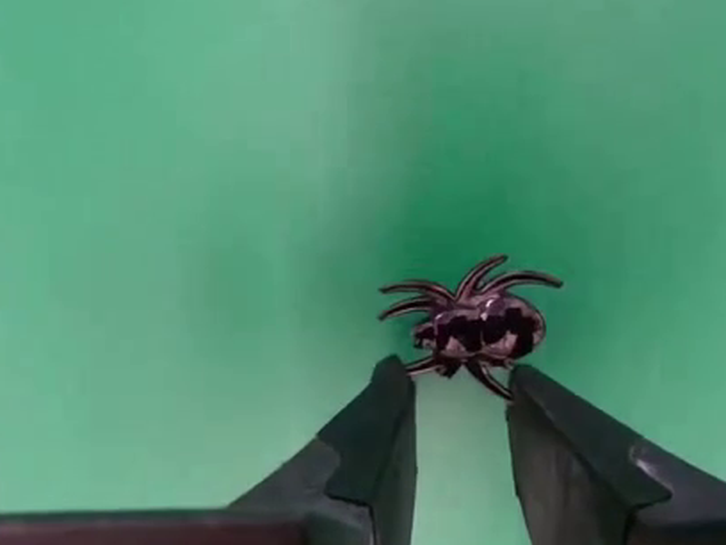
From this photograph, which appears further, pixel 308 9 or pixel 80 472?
pixel 80 472

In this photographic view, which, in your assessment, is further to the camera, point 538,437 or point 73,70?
point 73,70

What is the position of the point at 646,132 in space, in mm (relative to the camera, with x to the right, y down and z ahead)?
(48, -24, 94)

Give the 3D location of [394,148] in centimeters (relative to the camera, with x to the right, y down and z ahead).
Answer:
(0.6, -2.2, 10.2)

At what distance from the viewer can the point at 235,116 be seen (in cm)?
10.5

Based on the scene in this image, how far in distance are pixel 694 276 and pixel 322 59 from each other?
7.5cm

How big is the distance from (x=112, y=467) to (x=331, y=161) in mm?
80

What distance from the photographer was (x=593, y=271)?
0.100 metres

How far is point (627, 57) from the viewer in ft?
0.303

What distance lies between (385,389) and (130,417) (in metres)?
0.060

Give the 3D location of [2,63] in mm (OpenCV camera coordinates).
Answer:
(-65, -38, 110)

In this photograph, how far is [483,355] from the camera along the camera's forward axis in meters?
0.102

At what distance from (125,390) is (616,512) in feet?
0.320

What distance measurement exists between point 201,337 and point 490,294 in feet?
0.185

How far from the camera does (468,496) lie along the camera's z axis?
4.38 inches

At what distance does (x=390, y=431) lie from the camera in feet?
0.250

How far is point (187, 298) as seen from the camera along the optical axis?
11.4cm

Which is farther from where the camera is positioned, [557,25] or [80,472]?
[80,472]

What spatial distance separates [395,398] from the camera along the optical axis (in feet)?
0.290

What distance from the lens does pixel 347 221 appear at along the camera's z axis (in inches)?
4.16

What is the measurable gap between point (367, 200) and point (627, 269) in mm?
48
